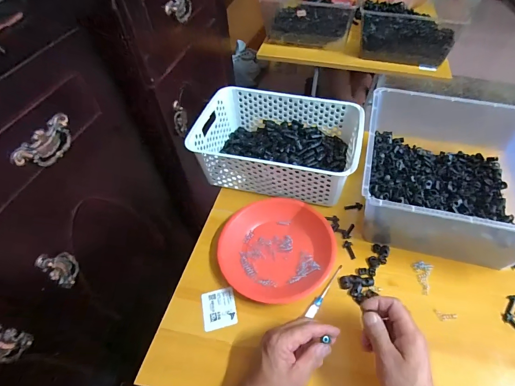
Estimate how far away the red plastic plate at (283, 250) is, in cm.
52.3
